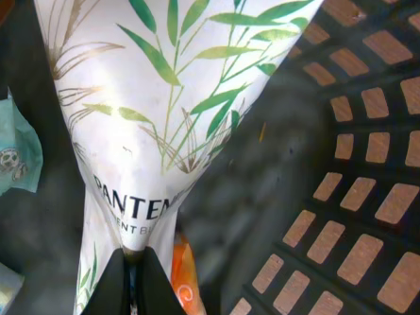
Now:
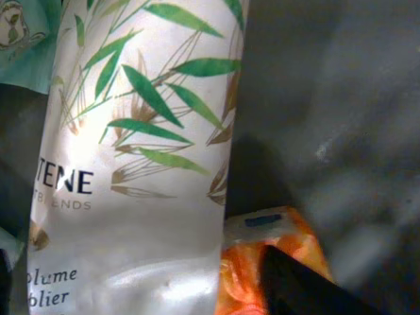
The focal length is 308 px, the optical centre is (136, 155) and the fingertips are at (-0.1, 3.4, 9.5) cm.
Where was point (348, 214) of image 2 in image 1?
[203, 241]
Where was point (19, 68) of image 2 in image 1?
[22, 182]
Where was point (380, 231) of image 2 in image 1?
[219, 248]
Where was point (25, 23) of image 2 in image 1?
[26, 166]
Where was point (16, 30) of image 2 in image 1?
[23, 171]
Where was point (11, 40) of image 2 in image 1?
[21, 175]
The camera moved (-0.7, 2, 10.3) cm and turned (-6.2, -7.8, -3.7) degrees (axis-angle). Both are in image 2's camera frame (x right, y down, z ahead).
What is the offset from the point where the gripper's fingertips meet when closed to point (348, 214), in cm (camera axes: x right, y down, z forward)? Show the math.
In image 1: (203, 241)
Lens distortion: small
Corrected for the turn = (203, 241) rotated by (6.2, 7.8, 3.7) degrees = (241, 214)
Disparity in x = 241 − 348 = -107 px
Pixels from centre = 241 − 136 = 105 px
Depth = (focal length × move right − pixels from centre × move ahead) / disparity = (308 × (-0.7) − 105 × 10.3) / (-107) = (-215.6 − 1081.5) / (-107) = -1297.1 / (-107) = 12.1 cm
Right of the camera ≈ 8.5 cm
Down from the camera ≈ 2.3 cm
Offset = (right, down, depth) − fingertips = (8.5, 2.3, 12.1) − (-0.1, 3.4, 9.5) = (8.6, -1.1, 2.6) cm
Would the fingertips close on that exact spot? no
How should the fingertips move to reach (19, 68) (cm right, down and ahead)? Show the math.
In image 1: (22, 182)
Lens distortion: small
Corrected for the turn = (22, 182) rotated by (6.2, 7.8, 3.7) degrees = (68, 142)
Disparity in y = 142 − 68 = 74 px
Pixels from centre = 142 − 155 = -13 px
Depth = (focal length × move down − pixels from centre × move ahead) / disparity = (308 × 2 − (-13) × 10.3) / 74 = (616 − (-133.9)) / 74 = 749.9 / 74 = 10.1 cm
Right of the camera = (x − centre x) × depth / focal length = (19 − 136) × 10.1 / 308 = -3.8 cm
Down from the camera = (y − centre y) × depth / focal length = (68 − 155) × 10.1 / 308 = -2.9 cm
Offset = (right, down, depth) − fingertips = (-3.8, -2.9, 10.1) − (-0.1, 3.4, 9.5) = (-3.7, -6.3, 0.6) cm
Would the fingertips close on that exact spot? no
